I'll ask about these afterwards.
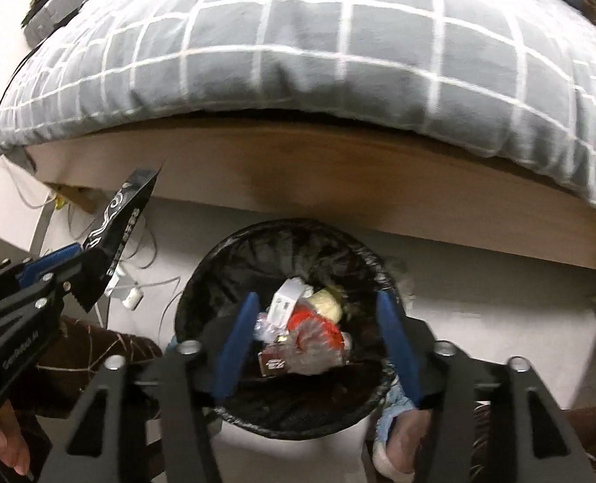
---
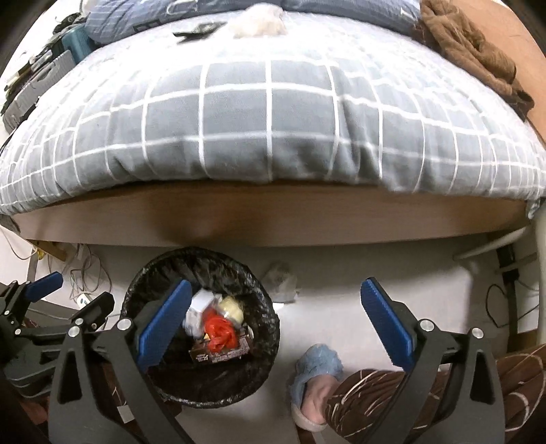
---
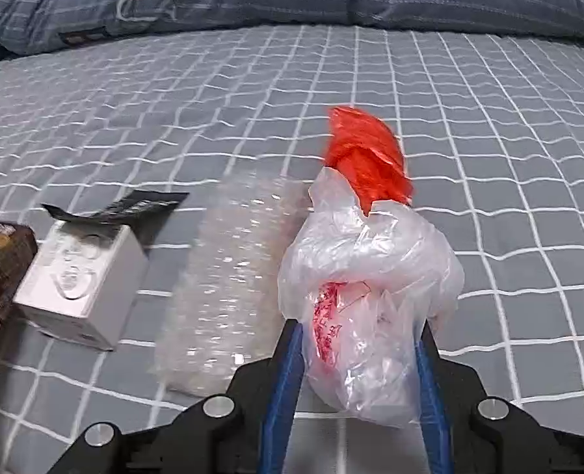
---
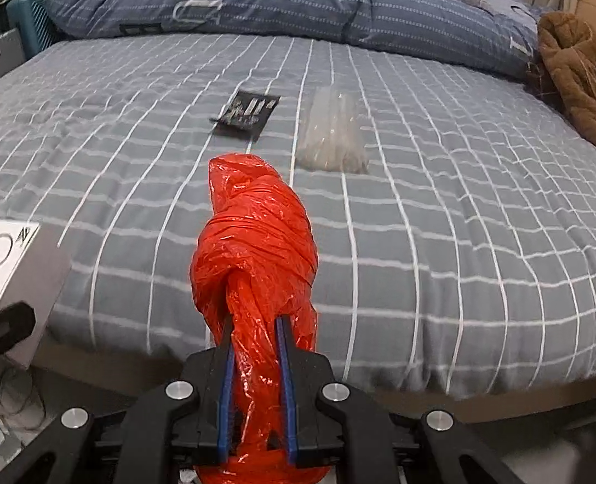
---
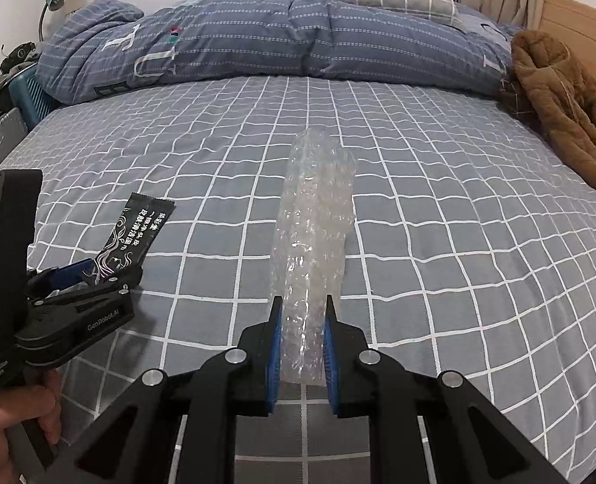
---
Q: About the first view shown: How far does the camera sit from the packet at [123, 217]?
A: approx. 15.2 centimeters
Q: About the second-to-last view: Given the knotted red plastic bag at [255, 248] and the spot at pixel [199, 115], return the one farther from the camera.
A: the spot at pixel [199, 115]
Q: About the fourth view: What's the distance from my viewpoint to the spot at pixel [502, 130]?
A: approx. 47.9 centimeters
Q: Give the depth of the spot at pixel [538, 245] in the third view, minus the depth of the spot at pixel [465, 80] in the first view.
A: 14.9 centimeters
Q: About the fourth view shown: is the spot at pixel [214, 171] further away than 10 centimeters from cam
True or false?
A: true
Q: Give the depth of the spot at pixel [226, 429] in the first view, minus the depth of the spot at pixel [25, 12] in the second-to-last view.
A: -16.6 centimeters
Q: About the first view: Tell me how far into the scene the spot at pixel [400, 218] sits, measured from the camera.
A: approx. 28.2 centimeters
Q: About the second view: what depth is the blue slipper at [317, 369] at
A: approx. 40.2 centimeters
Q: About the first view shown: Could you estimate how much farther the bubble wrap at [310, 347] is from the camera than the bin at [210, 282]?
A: approx. 7.0 centimeters
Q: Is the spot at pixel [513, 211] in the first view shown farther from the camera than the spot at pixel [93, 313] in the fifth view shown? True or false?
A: true
